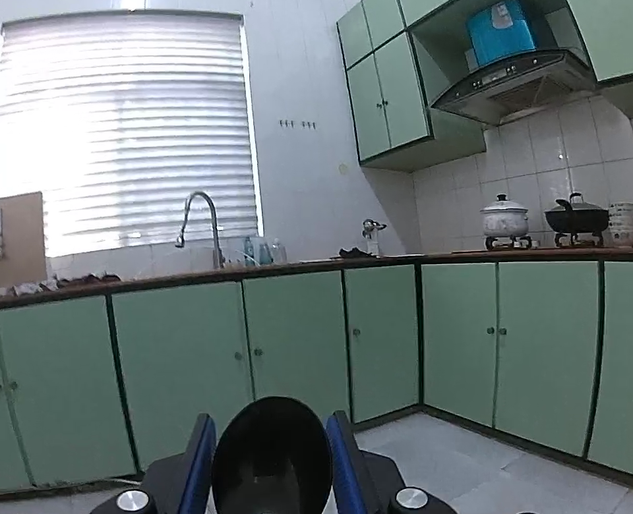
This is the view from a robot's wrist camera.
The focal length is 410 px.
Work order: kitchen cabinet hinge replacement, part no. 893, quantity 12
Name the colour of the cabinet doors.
light green
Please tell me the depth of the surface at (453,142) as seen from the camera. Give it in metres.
About 2.01 m from the camera.
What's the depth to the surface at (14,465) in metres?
It's roughly 1.02 m from the lens.
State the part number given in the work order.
893
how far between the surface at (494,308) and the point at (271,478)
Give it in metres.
Looks like 1.61 m.
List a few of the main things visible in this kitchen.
cabinets, window blinds, faucet, pots, stove burners, range hood
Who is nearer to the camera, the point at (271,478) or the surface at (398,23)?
The point at (271,478) is closest.
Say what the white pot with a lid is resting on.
a stove burner
